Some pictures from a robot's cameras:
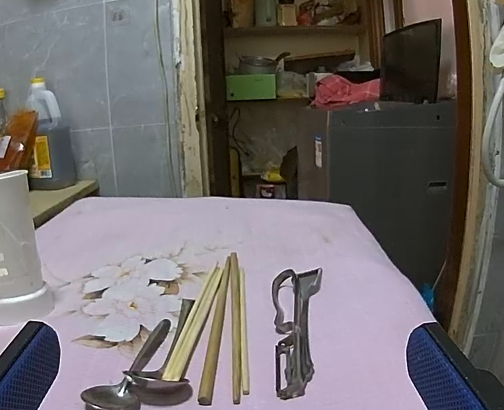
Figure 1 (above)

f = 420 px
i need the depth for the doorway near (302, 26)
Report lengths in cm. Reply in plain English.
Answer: Roughly 201.7 cm from the viewpoint.
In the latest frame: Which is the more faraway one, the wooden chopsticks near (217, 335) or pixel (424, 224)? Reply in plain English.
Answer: It would be pixel (424, 224).
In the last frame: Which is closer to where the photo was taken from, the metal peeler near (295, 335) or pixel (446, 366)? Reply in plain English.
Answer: Going with pixel (446, 366).
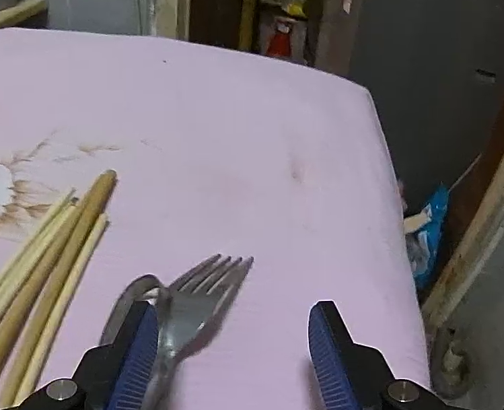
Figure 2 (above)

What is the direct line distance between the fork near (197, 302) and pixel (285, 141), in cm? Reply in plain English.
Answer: Roughly 15.6 cm in a straight line.
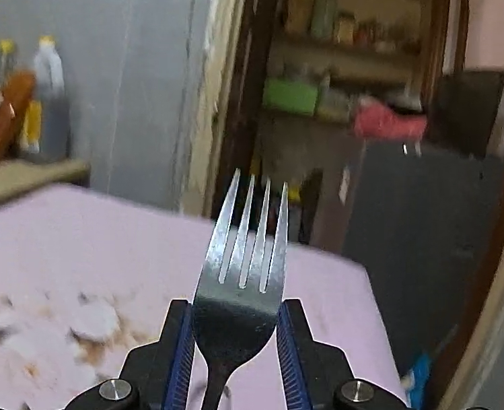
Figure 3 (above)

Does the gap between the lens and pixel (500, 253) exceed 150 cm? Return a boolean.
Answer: false
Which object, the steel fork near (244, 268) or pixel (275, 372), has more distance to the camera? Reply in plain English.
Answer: That would be pixel (275, 372).
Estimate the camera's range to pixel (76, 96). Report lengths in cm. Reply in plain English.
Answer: It's 79.2 cm away.
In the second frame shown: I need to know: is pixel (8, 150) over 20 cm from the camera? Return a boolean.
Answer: true
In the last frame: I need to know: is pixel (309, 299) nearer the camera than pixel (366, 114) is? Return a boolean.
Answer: true
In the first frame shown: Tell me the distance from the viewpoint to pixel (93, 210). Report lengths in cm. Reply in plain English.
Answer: Around 64.3 cm.
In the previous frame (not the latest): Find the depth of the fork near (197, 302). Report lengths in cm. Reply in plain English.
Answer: It's roughly 17.1 cm from the lens.
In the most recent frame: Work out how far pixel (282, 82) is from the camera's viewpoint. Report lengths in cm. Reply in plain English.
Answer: The depth is 185.9 cm.
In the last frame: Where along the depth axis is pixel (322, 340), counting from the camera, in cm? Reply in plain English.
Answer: The camera is 33.8 cm from pixel (322, 340).
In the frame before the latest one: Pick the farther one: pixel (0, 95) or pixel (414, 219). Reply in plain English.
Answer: Pixel (414, 219) is more distant.
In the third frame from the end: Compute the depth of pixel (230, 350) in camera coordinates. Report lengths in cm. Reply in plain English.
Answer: 29.3 cm from the camera.
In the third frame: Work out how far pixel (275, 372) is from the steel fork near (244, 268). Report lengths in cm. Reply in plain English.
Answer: Looks like 18.6 cm.
